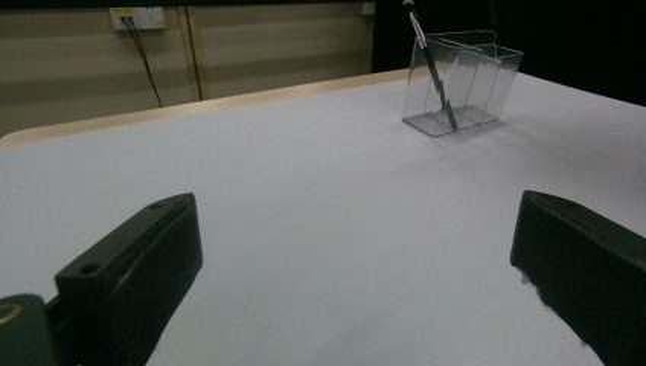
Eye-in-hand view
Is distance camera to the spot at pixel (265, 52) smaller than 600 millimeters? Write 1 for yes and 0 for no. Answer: 0
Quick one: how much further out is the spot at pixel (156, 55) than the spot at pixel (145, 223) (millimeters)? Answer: 1236
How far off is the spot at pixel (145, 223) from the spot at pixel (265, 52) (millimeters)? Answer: 1627
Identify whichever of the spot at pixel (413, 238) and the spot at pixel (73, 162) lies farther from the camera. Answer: spot at pixel (73, 162)
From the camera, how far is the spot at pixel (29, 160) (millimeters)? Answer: 305
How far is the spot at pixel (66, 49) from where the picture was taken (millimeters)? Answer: 1132
